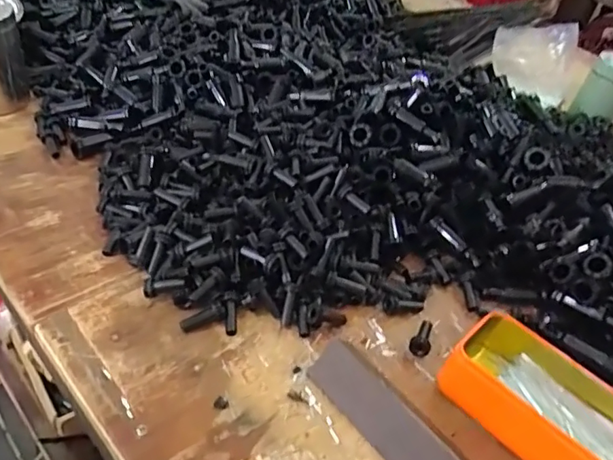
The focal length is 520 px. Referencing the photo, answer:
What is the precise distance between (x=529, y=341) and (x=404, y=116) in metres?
0.275

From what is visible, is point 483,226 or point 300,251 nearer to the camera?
point 300,251

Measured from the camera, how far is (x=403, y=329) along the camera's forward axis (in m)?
0.490

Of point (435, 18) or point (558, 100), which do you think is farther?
point (435, 18)

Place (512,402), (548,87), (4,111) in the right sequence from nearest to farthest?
(512,402), (4,111), (548,87)

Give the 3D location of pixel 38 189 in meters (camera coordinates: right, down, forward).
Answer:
(-0.284, -0.043, 0.532)

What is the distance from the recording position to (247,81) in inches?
25.08

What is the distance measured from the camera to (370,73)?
67.2 cm

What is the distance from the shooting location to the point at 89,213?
1.699 ft

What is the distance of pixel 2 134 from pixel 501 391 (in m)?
0.585

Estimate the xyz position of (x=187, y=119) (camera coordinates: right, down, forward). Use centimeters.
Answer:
(-13.8, -12.7, 59.2)

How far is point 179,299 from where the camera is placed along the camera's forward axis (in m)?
0.449

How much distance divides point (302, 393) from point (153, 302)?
153 millimetres

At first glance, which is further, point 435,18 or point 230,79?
point 435,18

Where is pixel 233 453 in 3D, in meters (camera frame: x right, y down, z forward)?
(-0.053, 0.161, 0.376)

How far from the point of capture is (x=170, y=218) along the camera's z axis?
50.5 cm

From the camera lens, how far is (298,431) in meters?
0.398

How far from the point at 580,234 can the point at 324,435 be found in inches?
12.90

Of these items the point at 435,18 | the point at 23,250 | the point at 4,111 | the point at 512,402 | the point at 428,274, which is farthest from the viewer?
the point at 435,18

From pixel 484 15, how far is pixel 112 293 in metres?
0.939

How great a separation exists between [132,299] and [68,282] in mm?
61

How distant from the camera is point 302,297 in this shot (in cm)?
47.3

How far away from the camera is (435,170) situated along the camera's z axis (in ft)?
1.929
